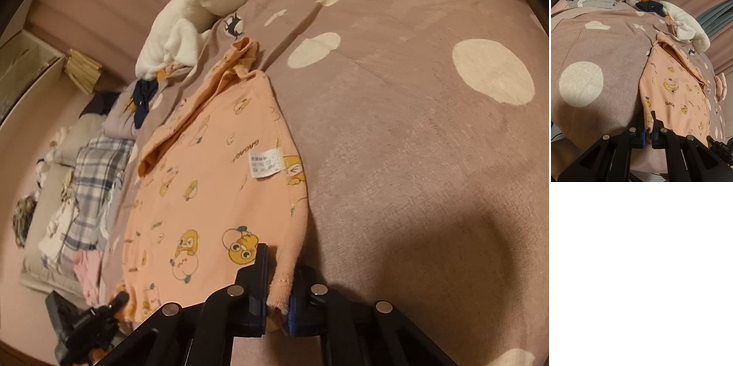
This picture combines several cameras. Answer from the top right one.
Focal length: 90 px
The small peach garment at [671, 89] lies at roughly 17.1 cm from the camera.
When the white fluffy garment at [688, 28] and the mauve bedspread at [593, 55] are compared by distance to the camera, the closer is the mauve bedspread.
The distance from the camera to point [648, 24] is 33.7 cm.
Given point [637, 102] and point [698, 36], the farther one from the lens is point [698, 36].
